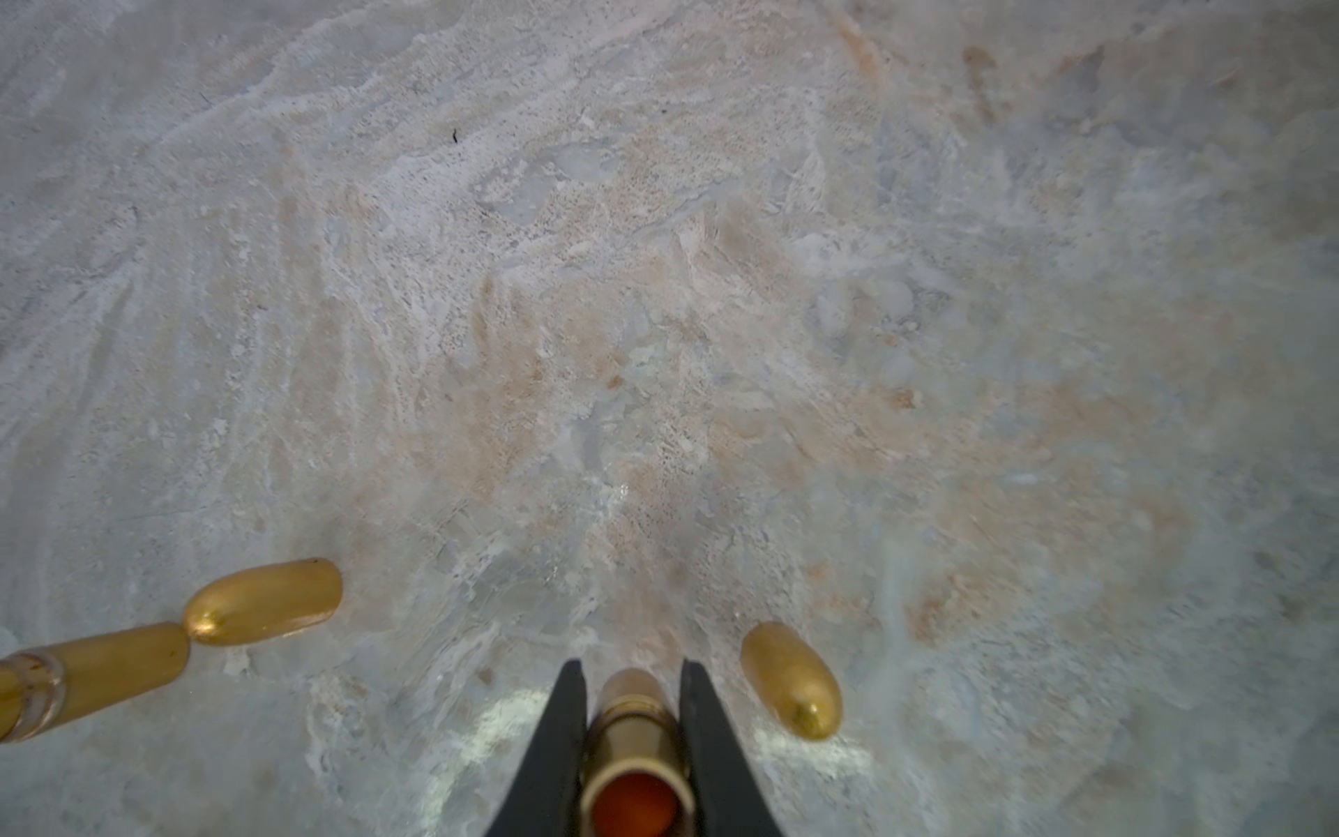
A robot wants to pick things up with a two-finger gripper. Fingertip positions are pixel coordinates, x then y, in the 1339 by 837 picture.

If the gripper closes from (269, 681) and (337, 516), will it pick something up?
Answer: Yes

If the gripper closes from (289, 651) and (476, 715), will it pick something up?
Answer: No

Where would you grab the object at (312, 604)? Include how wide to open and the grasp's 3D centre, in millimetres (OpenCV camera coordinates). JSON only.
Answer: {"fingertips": [[266, 718], [322, 478]], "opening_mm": 64, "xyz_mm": [-103, 49, 140]}

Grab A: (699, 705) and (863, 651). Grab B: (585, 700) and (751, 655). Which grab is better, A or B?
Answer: A

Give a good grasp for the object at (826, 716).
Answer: [[725, 717], [828, 610]]

